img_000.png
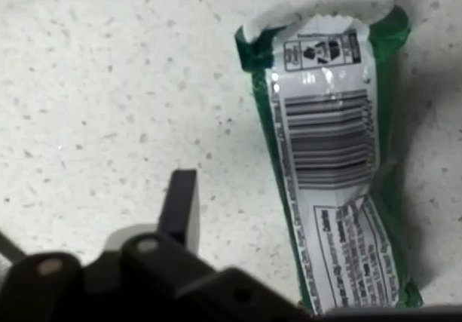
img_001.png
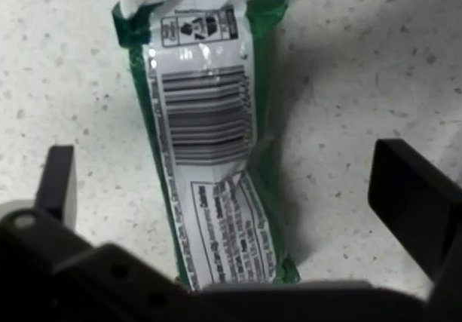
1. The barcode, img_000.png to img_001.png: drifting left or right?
left
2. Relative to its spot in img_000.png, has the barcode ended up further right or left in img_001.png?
left
